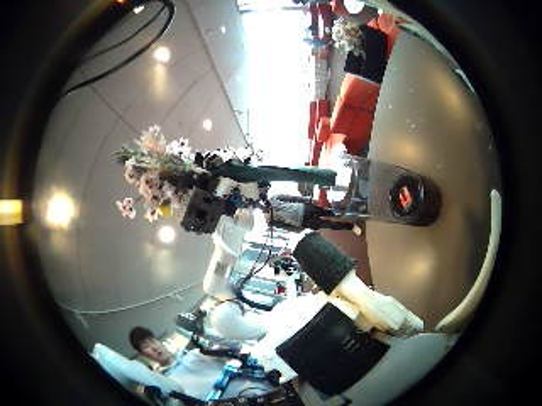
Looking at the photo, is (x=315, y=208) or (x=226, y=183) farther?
(x=315, y=208)

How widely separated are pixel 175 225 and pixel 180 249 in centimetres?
48.8

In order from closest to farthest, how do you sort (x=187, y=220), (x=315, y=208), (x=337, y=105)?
(x=187, y=220)
(x=337, y=105)
(x=315, y=208)

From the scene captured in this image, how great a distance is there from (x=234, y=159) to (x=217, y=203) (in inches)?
3.37

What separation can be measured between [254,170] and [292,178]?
0.066m

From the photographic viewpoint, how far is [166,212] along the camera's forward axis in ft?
0.879

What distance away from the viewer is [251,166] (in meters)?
0.220

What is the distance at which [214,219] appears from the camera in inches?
8.37

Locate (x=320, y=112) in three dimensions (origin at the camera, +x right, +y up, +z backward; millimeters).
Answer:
(1833, 2961, -3591)

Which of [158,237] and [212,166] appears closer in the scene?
[212,166]

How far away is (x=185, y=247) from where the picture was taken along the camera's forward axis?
2.092m

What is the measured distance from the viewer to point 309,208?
170.1 centimetres

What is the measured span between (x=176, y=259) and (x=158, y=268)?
1.378 feet

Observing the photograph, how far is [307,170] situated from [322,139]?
268.0 cm

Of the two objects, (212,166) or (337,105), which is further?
(337,105)

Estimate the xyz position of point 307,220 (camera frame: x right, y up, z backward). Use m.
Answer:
(0.554, -0.283, -1.688)

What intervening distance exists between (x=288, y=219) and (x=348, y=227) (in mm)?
990

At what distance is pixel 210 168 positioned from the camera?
233 millimetres

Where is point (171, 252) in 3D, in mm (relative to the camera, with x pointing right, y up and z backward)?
(-1615, -904, -1769)

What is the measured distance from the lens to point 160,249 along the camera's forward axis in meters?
1.532

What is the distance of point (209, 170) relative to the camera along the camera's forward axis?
0.770ft

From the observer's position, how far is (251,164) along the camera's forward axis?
0.221m

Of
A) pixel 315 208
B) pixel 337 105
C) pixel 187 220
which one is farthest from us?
pixel 315 208
